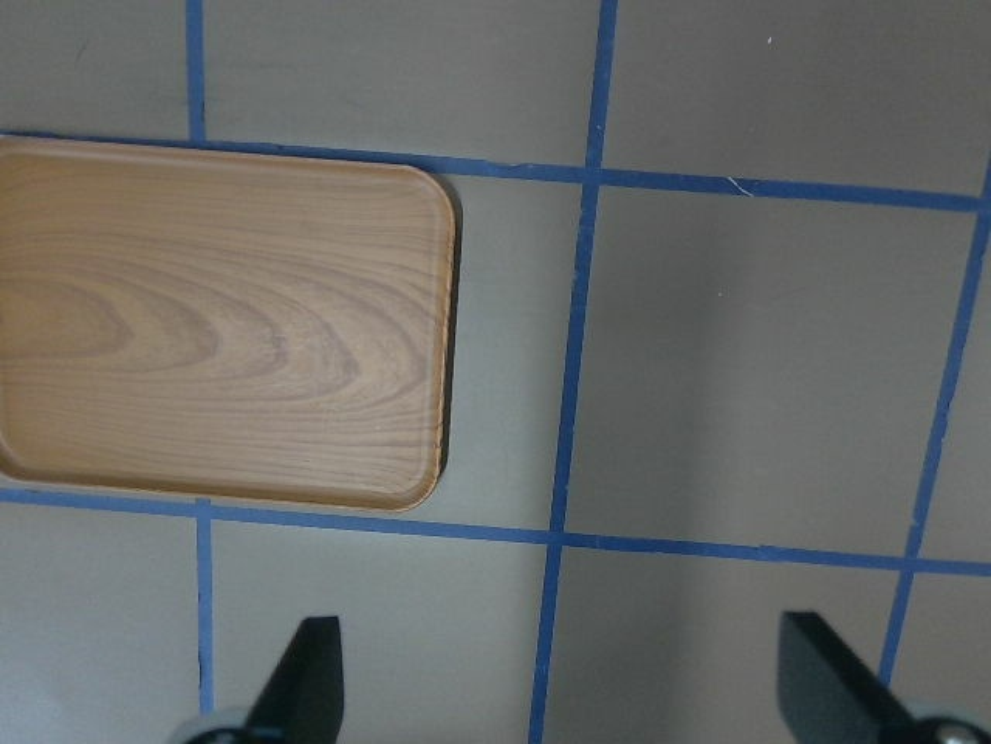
Q: In the direction the fingers point, how far is the tray at (225, 321) ahead of the jaws (metres)?
A: about 0.312 metres
Q: Identify whether the end effector should move up or down in the wrist image to point at the tray at (225, 321).
A: up
Q: To center the gripper on the tray at (225, 321), go left or right?
A: left
